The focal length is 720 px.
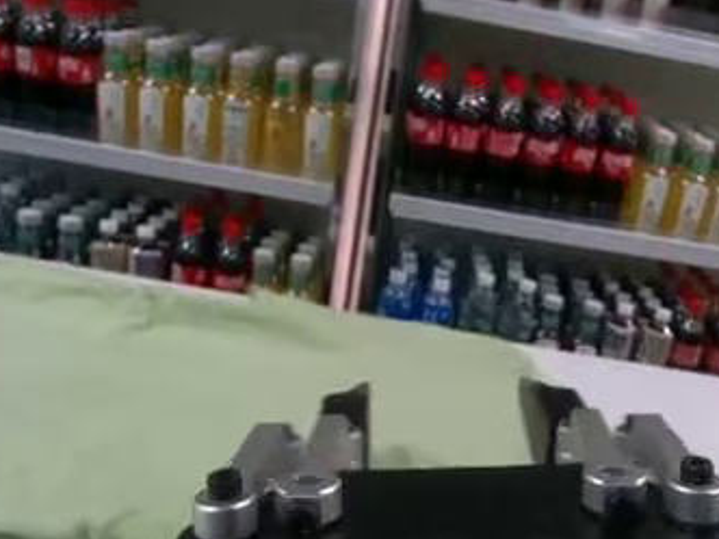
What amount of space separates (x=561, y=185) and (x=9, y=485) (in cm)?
115.1

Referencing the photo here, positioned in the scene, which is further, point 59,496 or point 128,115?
point 128,115

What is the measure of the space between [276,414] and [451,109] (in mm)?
1007

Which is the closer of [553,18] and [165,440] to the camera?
[165,440]

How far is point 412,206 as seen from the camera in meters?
1.285

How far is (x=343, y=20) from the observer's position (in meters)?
1.552

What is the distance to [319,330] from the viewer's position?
48.4 cm

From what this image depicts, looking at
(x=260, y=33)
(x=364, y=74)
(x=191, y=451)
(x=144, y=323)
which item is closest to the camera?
(x=191, y=451)

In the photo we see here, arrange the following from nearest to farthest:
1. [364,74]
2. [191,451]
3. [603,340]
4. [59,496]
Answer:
1. [59,496]
2. [191,451]
3. [364,74]
4. [603,340]

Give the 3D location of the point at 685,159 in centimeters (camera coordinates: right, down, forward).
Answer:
(59.7, -20.4, 125.4)

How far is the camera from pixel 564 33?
122.1 centimetres

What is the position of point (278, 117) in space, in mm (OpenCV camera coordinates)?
(-140, -269, 1327)

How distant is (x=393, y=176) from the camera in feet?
4.197

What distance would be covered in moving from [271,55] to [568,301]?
0.735 meters

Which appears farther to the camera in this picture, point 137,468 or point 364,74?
point 364,74

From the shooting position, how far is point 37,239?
1429mm

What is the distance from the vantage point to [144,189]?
162.4 cm

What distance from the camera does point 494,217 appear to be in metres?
1.276

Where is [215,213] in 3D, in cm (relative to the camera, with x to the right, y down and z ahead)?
(-28.5, -11.3, 151.9)

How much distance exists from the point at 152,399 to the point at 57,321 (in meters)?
0.109

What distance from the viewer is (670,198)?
1.267m

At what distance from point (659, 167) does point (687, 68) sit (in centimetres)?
38.8

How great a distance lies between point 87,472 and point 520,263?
1229 millimetres
